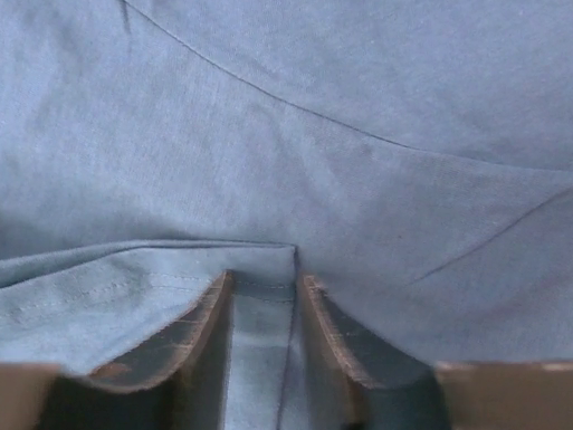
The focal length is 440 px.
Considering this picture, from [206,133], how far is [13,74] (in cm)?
7.6

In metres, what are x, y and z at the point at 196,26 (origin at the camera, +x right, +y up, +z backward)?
(-0.031, 0.065, -0.150)

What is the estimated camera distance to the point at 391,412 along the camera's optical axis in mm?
45

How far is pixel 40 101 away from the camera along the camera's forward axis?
0.157 metres

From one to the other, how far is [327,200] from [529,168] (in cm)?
6.7

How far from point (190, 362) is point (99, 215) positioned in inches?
3.80

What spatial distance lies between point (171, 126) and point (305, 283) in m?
0.073

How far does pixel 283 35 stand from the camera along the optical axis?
149 millimetres

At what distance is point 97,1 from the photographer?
15.2 centimetres

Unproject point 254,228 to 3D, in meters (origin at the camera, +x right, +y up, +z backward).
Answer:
(-0.011, -0.005, -0.154)

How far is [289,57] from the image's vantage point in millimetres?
149

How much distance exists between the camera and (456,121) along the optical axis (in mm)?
147

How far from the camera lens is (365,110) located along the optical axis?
0.149 metres

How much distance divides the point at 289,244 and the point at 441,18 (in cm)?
8.9

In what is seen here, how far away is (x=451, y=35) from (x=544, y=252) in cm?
7.8

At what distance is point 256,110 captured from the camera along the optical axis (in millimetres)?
152

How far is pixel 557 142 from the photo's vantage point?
145mm

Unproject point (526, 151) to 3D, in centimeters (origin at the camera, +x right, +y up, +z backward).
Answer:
(7.9, 2.1, -14.6)
